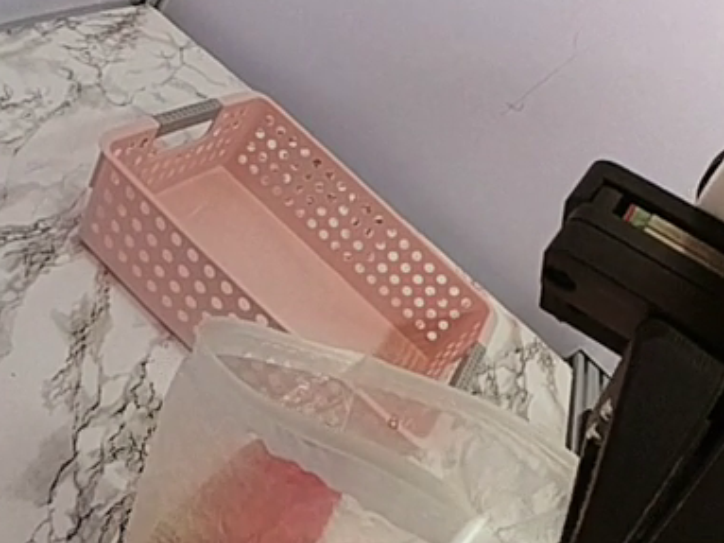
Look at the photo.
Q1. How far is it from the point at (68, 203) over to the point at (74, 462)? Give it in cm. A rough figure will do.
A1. 21 cm

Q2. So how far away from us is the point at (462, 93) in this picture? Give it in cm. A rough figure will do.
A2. 70 cm

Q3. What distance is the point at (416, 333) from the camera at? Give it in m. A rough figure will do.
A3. 0.58 m

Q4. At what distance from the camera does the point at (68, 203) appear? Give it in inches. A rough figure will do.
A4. 18 in

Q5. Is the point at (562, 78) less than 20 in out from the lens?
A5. No

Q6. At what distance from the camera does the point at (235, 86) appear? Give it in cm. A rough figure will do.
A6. 72 cm

